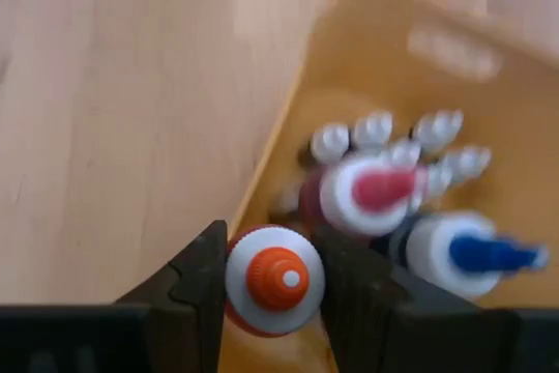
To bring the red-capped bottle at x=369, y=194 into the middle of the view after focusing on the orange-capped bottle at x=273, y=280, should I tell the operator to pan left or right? right
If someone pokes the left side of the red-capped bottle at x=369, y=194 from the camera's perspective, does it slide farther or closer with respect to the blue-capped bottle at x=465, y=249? closer
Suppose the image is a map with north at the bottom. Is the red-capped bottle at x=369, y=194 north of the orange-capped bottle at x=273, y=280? no
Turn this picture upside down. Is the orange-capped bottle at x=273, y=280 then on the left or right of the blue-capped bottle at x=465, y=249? right
